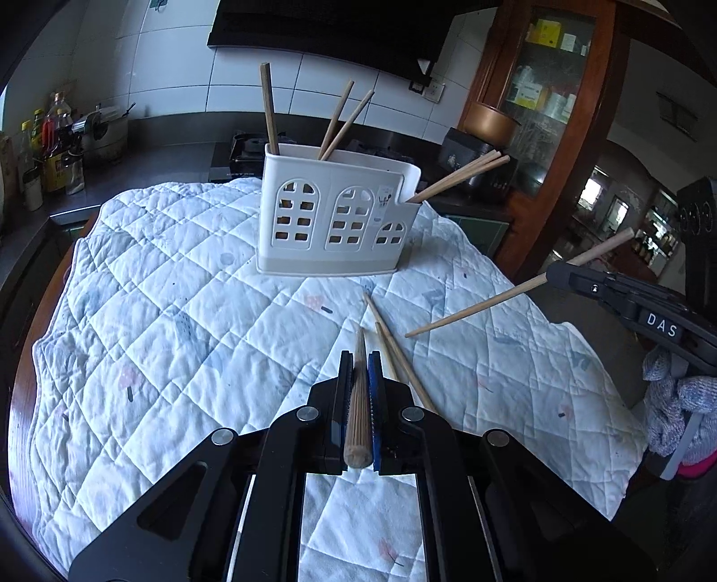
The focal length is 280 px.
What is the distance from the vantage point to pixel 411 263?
42.8 cm

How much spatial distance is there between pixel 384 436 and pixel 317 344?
0.651 feet

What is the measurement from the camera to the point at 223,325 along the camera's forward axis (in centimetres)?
24.4

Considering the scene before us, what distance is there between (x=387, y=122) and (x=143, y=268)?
1.153 meters

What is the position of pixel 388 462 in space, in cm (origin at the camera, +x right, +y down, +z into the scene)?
(0.7, 4.6, 6.3)

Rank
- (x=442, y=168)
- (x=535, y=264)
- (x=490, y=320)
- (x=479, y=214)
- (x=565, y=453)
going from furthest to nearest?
(x=535, y=264)
(x=442, y=168)
(x=479, y=214)
(x=490, y=320)
(x=565, y=453)

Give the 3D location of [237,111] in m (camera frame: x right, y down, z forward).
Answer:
(-0.453, -0.648, 0.778)

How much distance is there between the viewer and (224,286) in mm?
283

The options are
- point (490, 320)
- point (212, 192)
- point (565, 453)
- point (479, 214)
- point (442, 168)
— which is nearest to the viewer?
point (565, 453)

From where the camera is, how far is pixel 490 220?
0.961m

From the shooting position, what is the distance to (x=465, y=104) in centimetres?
112.1

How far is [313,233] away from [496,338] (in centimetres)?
27.0

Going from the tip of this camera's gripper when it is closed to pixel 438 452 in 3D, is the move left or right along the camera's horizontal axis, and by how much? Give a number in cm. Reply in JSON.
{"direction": "right", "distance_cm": 1.9}

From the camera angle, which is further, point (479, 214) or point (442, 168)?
point (442, 168)

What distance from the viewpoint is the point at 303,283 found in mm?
322

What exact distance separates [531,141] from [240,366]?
4.424 feet

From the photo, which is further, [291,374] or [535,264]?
[535,264]

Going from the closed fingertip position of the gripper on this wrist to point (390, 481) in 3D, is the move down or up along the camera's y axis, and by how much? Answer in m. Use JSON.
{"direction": "down", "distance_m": 0.111}

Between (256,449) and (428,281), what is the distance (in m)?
0.360

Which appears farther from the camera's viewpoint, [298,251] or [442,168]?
[442,168]

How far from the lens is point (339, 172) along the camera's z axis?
258 mm

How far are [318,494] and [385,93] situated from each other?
128.5cm

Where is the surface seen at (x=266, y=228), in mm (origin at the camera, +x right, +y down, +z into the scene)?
(-103, -66, 282)

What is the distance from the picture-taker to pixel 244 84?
0.732 m

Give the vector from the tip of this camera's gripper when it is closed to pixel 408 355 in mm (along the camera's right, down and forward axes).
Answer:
(49, 33, 149)

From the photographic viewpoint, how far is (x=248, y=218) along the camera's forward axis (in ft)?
1.330

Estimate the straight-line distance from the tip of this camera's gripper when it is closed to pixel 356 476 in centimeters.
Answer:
11.2
